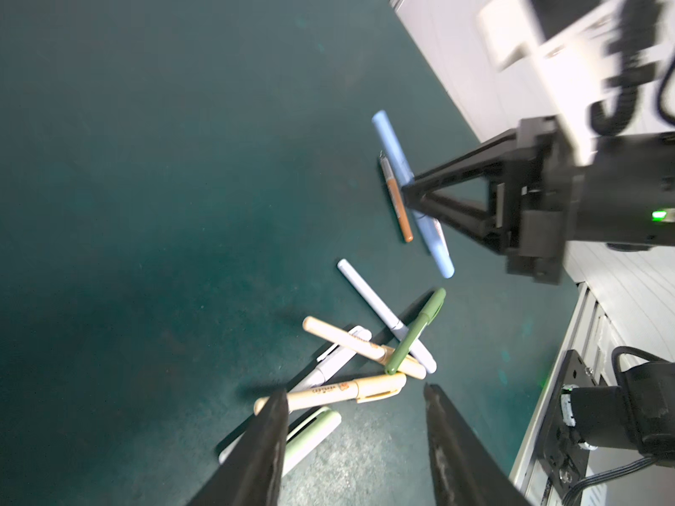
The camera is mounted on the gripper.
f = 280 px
the point at <648, 19>-to-point at <129, 224> depth gap (meters): 0.103
the point at <428, 23> depth value (meters): 0.608
farther item, the point at <131, 202> vs the point at <352, 122>: point at <352, 122>
distance from camera to the point at <382, 455> (meters): 0.237
depth of the point at <307, 279> (meters): 0.262
direct distance the point at <131, 202>–the point at <428, 23> (meters): 0.692
the point at <382, 455> to the point at <352, 122> straight line (meters): 0.351
